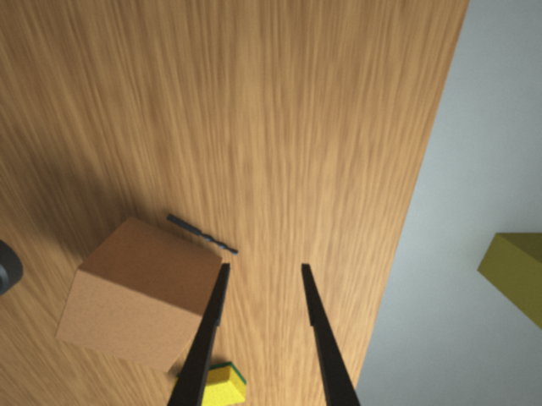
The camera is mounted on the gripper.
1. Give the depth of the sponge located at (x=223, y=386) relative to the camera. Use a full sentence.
Seen from the camera, the sponge located at (x=223, y=386) lies at a depth of 33.4 centimetres.
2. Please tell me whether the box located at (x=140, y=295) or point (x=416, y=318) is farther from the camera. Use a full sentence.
Comparing point (x=416, y=318) and the box located at (x=140, y=295), the more distant object is point (x=416, y=318).
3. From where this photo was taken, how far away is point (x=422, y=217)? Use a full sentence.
From the viewpoint of this photo, point (x=422, y=217) is 124.7 centimetres away.
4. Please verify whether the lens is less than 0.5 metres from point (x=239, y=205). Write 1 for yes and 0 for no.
1
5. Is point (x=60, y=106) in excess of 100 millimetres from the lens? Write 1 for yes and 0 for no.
1
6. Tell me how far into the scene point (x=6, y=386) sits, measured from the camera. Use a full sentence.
Point (x=6, y=386) sits 38.3 centimetres from the camera.
